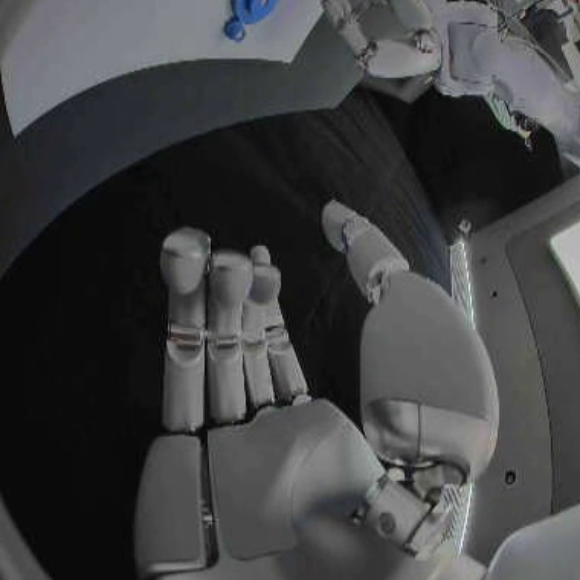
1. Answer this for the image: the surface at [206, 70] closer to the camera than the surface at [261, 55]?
Yes.
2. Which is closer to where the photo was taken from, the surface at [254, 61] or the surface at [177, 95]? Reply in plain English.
Weighing the surface at [254, 61] against the surface at [177, 95] for camera distance, the nearer is the surface at [177, 95].
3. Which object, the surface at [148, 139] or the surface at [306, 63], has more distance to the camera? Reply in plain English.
From the camera's viewpoint, the farther of the surface at [148, 139] and the surface at [306, 63] is the surface at [306, 63].
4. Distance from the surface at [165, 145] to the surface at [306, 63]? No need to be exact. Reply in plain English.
A straight line from the surface at [306, 63] to the surface at [165, 145] would be 0.30m long.
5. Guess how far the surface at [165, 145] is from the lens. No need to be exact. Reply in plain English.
From the lens, the surface at [165, 145] is about 0.25m away.
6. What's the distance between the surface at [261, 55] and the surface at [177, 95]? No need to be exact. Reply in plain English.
The Euclidean distance from the surface at [261, 55] to the surface at [177, 95] measures 0.13m.
